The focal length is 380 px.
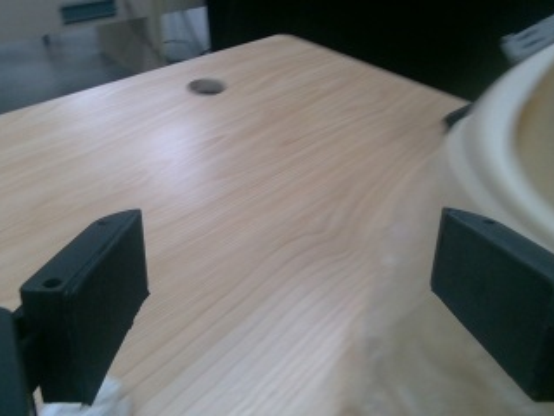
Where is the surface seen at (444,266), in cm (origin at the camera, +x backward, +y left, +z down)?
(-9.6, -4.1, 1.4)

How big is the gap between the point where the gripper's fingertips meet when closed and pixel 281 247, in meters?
0.180

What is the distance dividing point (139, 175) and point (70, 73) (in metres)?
1.671

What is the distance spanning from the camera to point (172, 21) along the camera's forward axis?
1.707 meters

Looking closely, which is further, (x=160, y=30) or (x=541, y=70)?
(x=160, y=30)

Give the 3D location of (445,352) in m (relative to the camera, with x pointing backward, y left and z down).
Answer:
(-0.164, -0.071, 0.062)

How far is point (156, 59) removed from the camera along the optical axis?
61.82 inches

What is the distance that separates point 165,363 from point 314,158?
0.244m

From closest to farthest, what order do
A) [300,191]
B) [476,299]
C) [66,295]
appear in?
[66,295] < [476,299] < [300,191]

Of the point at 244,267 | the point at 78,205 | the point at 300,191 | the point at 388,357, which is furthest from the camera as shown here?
the point at 300,191

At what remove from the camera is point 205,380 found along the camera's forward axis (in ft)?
0.692

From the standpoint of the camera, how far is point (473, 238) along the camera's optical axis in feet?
0.282

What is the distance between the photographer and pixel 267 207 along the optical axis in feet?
1.063

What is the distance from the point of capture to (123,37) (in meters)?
1.652

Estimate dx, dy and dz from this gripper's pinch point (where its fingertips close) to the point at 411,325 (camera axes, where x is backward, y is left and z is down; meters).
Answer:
(-0.058, -0.058, 0.045)

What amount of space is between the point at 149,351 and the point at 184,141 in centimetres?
22.7

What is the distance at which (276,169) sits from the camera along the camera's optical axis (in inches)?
14.40

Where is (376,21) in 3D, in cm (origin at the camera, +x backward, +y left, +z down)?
(-102.5, -26.5, -50.0)

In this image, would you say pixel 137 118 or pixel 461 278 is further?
pixel 137 118

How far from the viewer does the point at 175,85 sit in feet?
1.563

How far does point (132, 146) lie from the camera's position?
1.206ft

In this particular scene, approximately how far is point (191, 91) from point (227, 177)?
18.2 cm

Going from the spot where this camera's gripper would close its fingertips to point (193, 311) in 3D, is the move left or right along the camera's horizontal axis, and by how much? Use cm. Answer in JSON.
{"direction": "left", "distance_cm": 5.7}

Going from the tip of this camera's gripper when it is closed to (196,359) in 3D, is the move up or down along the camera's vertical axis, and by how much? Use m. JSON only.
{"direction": "down", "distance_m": 0.082}

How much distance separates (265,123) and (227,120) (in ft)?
0.142

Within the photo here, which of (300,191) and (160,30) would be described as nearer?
(300,191)
